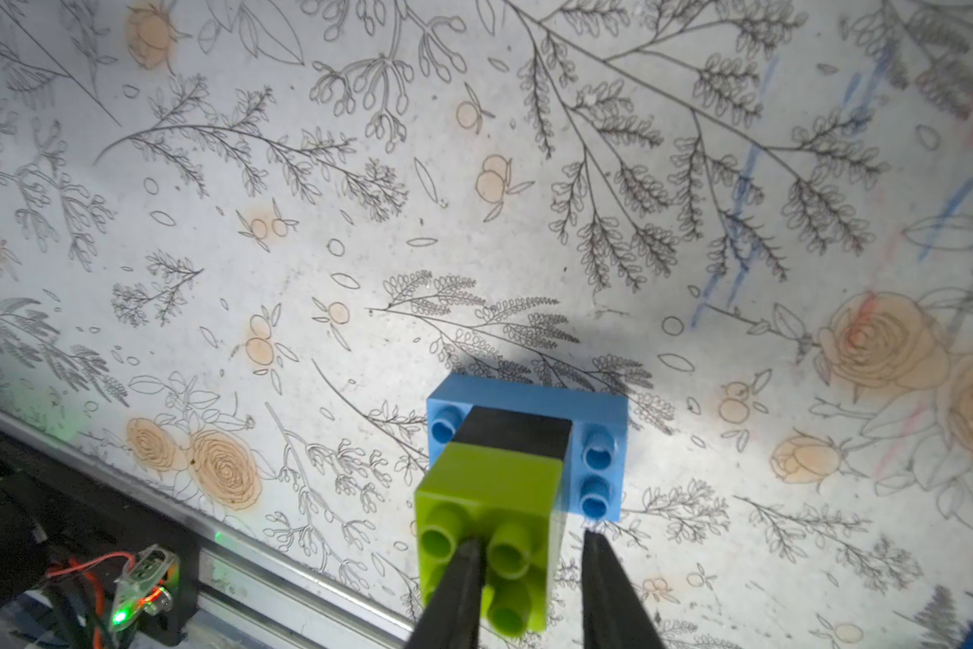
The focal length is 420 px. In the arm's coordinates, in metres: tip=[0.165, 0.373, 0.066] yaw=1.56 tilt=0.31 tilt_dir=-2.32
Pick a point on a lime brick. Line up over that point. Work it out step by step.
Lime brick: pixel (491, 482)
Spot straight below the gripper: (534, 557)
Gap right in the image ≈ -0.012 m
Gap up in the image ≈ 0.013 m
Image right, in the arm's axes = (cos(yaw), sin(yaw)) = (cos(1.56), sin(1.56)) = (0.011, 1.000)
Image up, in the arm's axes = (-sin(yaw), cos(yaw)) = (-1.000, 0.011)
Move = gap right · image right + gap up · image up = -0.012 · (0.011, 1.000) + 0.013 · (-1.000, 0.011) = (-0.013, -0.012) m
Target = tip + move = (0.165, 0.373) + (-0.013, -0.012) = (0.152, 0.361) m
Distance to move = √((-0.013)² + (-0.012)²) = 0.018 m
Lined up already (within 0.02 m)? 0.018 < 0.02, so yes
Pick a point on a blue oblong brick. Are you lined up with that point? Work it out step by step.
Blue oblong brick: pixel (525, 396)
Spot straight below the gripper: (534, 557)
Gap right in the image ≈ -0.014 m
Gap up in the image ≈ 0.016 m
Image right, in the arm's axes = (cos(yaw), sin(yaw)) = (cos(1.56), sin(1.56)) = (0.011, 1.000)
Image up, in the arm's axes = (-sin(yaw), cos(yaw)) = (-1.000, 0.011)
Move = gap right · image right + gap up · image up = -0.014 · (0.011, 1.000) + 0.016 · (-1.000, 0.011) = (-0.016, -0.014) m
Target = tip + move = (0.165, 0.373) + (-0.016, -0.014) = (0.149, 0.359) m
Distance to move = √((-0.016)² + (-0.014)²) = 0.021 m
Lined up (within 0.02 m)? 0.021 ≥ 0.02, so no
